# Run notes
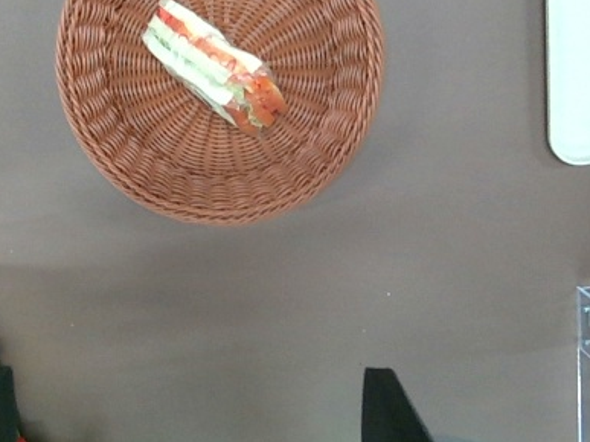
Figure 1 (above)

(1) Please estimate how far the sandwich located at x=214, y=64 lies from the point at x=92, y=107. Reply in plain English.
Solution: The estimated distance from the point at x=92, y=107 to the sandwich located at x=214, y=64 is 5.7 inches.
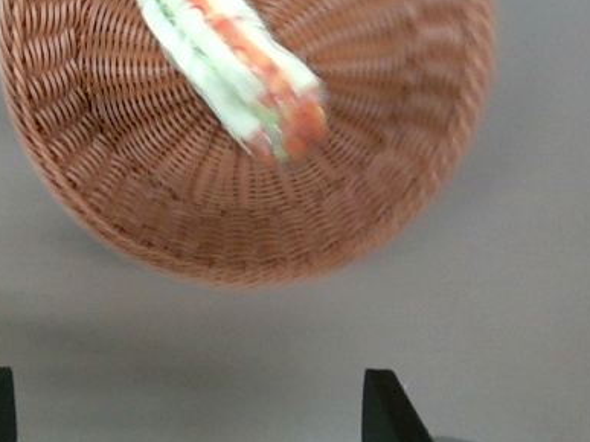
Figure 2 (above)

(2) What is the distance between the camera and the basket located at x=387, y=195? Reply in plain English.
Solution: From the lens, the basket located at x=387, y=195 is about 15.6 inches away.
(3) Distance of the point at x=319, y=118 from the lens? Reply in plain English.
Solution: From where the picture was taken, the point at x=319, y=118 is about 11.3 inches away.
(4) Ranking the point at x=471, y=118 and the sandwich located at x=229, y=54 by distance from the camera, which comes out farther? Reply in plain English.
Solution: Given the point at x=471, y=118 and the sandwich located at x=229, y=54, the farther one from the lens is the point at x=471, y=118.
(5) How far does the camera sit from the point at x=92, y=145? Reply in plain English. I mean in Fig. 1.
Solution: The distance from the camera to the point at x=92, y=145 is 20.5 inches.
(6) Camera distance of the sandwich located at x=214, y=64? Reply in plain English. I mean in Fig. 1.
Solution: The camera's distance to the sandwich located at x=214, y=64 comes out to 18.0 inches.
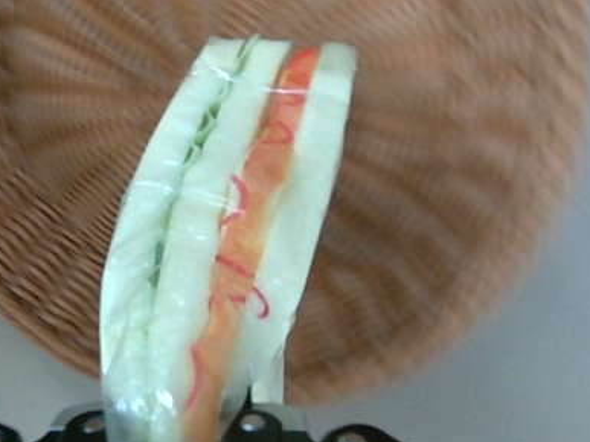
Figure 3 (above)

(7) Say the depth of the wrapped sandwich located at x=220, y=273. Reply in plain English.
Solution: The wrapped sandwich located at x=220, y=273 has a depth from the camera of 5.1 inches.
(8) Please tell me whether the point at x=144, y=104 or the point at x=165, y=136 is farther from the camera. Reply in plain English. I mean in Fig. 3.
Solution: Comparing how far the point at x=144, y=104 and the point at x=165, y=136 are from the camera, the farther is the point at x=144, y=104.
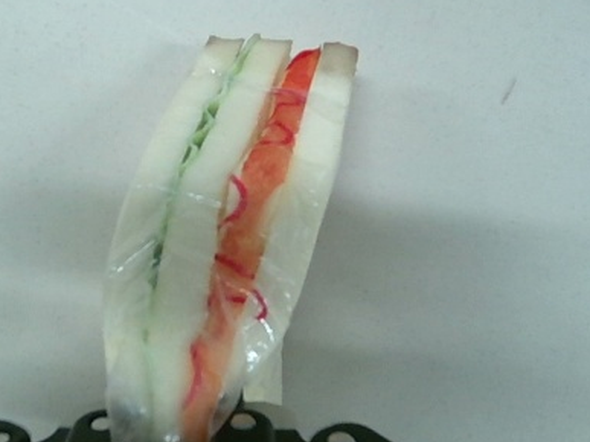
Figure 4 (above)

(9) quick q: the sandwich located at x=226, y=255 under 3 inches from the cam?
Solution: nope
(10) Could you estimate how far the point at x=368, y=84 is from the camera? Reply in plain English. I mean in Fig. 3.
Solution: The camera sees the point at x=368, y=84 at a depth of 10.3 inches.
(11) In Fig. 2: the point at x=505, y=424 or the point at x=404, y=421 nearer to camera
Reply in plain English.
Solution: Weighing the point at x=505, y=424 against the point at x=404, y=421 for camera distance, the nearer is the point at x=404, y=421.
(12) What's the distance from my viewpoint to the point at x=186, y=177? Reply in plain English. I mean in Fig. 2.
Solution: The estimated depth of the point at x=186, y=177 from the camera is 16.0 inches.
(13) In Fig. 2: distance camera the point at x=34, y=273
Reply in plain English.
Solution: From the lens, the point at x=34, y=273 is about 17.5 inches away.
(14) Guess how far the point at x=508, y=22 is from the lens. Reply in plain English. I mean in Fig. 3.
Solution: The camera's distance to the point at x=508, y=22 comes out to 8.9 inches.
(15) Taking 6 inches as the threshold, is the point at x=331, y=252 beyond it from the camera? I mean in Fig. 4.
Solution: yep
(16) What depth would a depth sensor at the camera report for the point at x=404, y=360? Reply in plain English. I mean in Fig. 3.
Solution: The distance between the lens and the point at x=404, y=360 is 10.1 inches.
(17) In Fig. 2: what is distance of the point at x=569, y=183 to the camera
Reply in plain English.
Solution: The camera sees the point at x=569, y=183 at a depth of 17.5 inches.
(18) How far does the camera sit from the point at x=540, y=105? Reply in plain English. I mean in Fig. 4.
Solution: The z-distance from the camera to the point at x=540, y=105 is 8.4 inches.
